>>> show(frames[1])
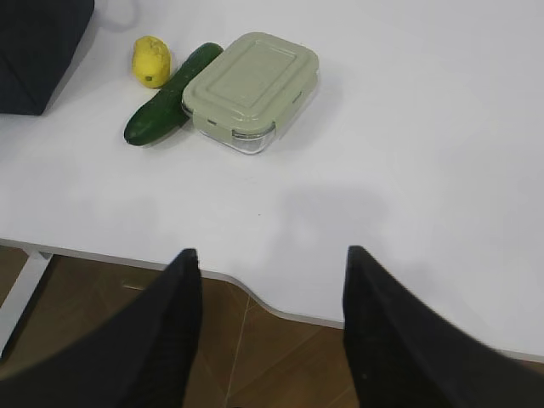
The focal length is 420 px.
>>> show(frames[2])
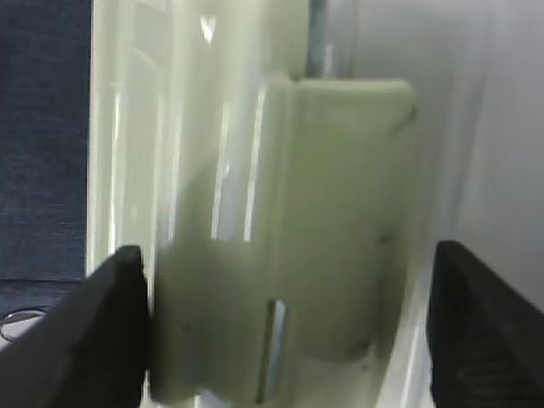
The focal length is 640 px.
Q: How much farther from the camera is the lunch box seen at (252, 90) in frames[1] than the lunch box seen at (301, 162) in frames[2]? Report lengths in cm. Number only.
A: 32.6
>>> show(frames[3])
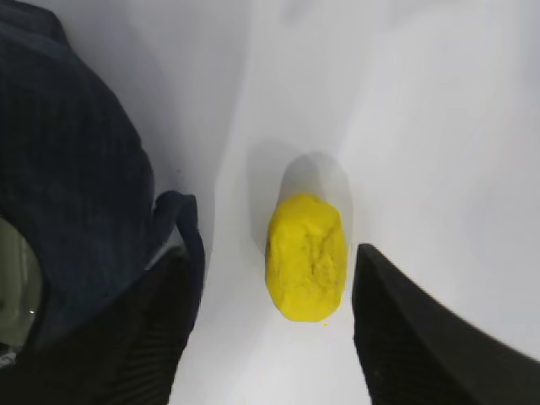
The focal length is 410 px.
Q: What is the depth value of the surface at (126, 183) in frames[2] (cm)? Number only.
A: 14.3
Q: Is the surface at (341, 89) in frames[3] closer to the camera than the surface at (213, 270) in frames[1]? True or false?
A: true
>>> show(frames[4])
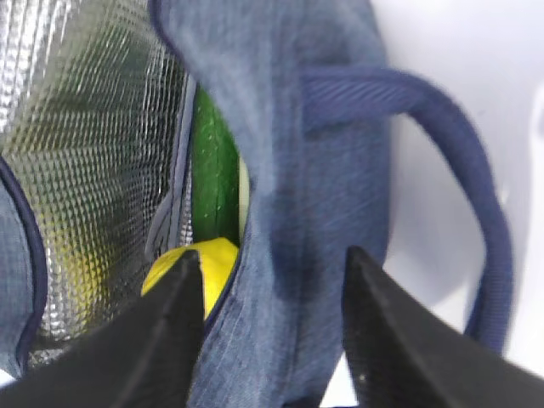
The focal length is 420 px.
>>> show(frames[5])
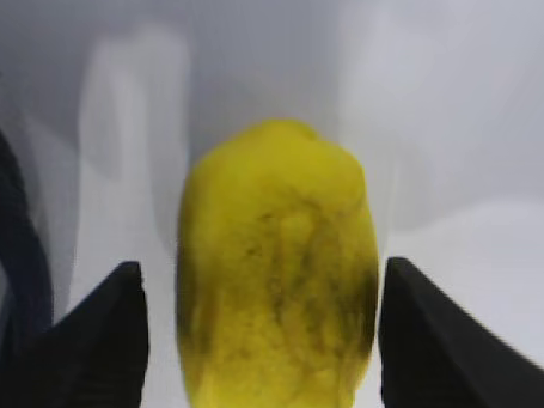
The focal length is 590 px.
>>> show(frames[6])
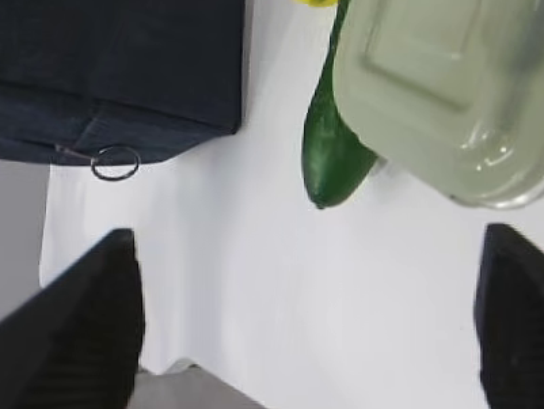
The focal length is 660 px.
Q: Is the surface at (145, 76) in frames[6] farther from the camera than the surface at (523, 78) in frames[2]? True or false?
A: true
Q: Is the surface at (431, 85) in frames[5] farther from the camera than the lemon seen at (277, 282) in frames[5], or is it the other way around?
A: surface at (431, 85) in frames[5]
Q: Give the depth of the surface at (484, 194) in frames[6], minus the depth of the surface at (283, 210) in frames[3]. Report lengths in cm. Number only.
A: -6.6
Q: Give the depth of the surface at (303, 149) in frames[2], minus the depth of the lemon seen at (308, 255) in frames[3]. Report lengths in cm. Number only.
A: -14.0
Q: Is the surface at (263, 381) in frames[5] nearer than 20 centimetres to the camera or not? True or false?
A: true
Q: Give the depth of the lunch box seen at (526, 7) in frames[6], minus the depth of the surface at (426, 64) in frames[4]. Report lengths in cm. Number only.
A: -6.3
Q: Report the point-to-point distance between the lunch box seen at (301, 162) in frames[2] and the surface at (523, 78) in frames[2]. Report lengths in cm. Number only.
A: 5.1
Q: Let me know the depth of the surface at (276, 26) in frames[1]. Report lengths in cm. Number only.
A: 57.0
